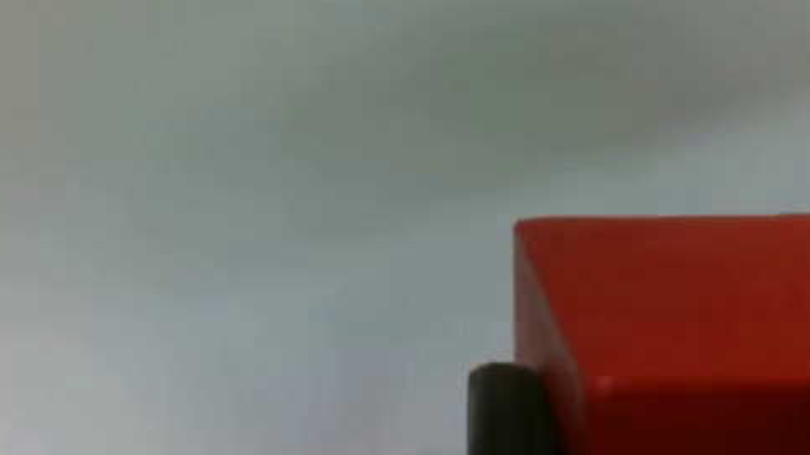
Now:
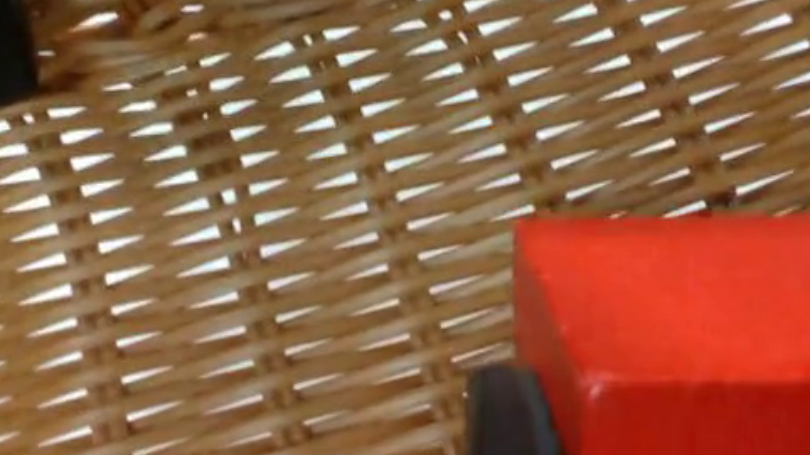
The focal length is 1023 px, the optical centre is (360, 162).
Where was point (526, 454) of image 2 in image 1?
on the gripper
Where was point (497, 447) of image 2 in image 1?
on the gripper
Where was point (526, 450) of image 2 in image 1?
on the gripper
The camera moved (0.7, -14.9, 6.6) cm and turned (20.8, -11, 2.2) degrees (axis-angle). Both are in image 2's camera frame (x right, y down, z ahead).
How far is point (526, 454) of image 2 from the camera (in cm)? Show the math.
In image 1: it moves with the camera, so can't triangulate
Estimated depth ~ 9.2 cm
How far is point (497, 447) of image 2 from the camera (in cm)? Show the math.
In image 1: it moves with the camera, so can't triangulate
Estimated depth ~ 9.3 cm
